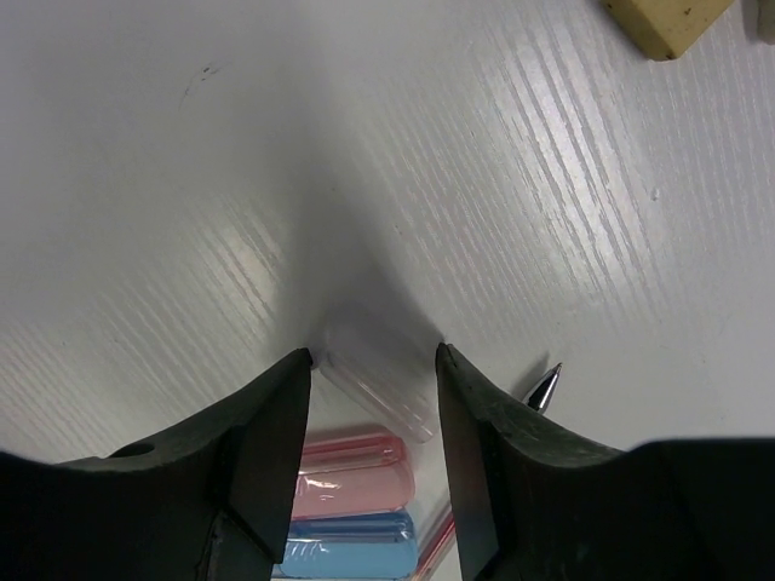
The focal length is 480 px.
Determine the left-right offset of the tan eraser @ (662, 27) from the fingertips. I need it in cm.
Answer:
6.6 cm to the right.
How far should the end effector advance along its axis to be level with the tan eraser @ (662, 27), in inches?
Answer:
1.2 in.
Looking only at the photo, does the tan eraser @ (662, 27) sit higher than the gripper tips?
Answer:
Yes.
